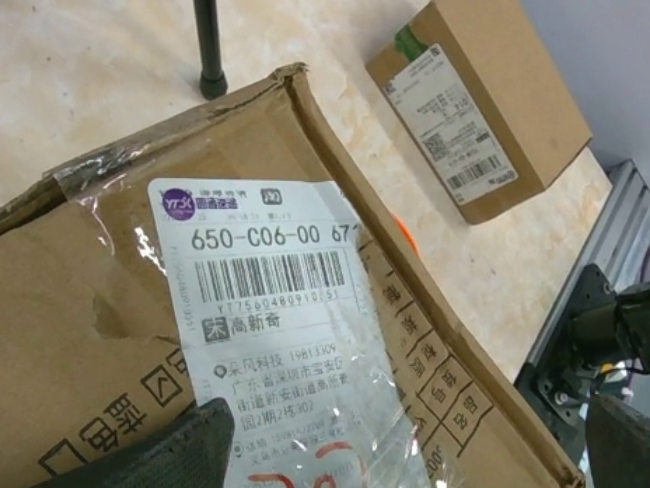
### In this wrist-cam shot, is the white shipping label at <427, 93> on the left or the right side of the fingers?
Right.

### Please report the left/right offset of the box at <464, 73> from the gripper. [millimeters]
Right: 43mm.

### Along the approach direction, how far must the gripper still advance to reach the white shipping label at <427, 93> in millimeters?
About 416mm.

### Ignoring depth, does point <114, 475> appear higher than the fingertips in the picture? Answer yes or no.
No.

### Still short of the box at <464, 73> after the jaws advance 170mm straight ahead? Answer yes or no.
Yes.

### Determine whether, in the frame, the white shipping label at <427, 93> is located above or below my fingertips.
Above.

